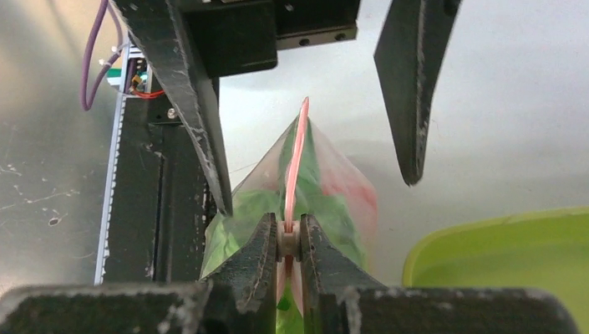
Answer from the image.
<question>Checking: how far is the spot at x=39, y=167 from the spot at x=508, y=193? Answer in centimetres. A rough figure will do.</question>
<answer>Around 62 centimetres</answer>
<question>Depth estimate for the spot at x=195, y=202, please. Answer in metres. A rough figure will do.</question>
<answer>Around 0.46 metres</answer>
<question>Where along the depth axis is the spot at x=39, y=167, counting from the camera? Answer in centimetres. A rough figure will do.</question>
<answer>Around 46 centimetres</answer>
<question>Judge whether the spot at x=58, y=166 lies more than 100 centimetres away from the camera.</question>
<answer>No</answer>
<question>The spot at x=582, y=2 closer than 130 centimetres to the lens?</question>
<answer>Yes</answer>
